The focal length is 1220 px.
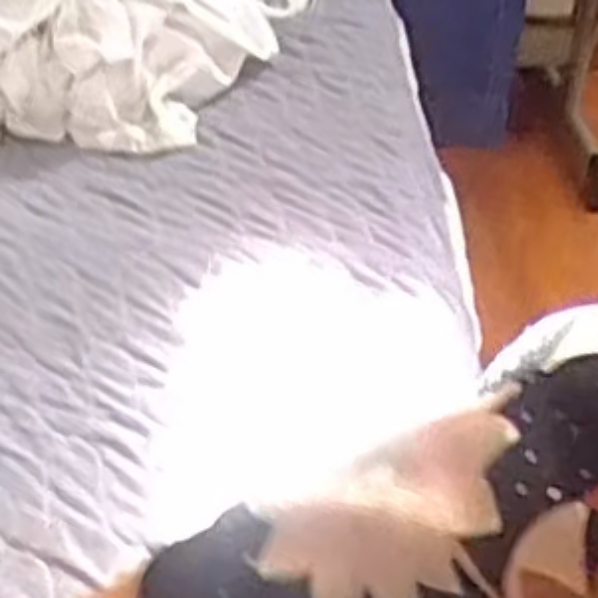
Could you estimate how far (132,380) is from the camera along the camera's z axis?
615 millimetres

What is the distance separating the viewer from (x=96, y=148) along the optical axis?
795 mm

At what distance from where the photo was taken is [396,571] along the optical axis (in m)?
0.307

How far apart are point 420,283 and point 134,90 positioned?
23.3 cm

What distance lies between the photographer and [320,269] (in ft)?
2.274

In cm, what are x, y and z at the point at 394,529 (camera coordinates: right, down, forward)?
(2.4, 5.7, 30.4)

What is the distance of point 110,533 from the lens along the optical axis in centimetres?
53.5

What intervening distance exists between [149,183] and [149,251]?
0.231ft

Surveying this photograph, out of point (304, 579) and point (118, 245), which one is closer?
point (304, 579)

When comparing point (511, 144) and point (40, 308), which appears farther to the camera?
point (511, 144)

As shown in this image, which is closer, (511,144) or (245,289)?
(245,289)

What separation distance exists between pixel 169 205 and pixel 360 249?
4.72 inches

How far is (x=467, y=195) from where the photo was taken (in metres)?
1.400

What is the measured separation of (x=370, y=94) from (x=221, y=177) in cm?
16.3

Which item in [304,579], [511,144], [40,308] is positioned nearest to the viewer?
[304,579]

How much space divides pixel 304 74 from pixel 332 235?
0.188 m

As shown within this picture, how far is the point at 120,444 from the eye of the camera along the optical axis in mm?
580

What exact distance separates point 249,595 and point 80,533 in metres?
0.229

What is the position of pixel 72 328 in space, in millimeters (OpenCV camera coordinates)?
(-122, 16, 646)

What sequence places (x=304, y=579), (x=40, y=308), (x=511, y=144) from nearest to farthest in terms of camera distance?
(x=304, y=579) < (x=40, y=308) < (x=511, y=144)

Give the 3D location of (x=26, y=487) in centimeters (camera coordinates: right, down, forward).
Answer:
(-12.6, 8.8, 55.5)

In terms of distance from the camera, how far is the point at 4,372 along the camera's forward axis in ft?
2.026

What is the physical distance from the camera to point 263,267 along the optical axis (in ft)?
2.249
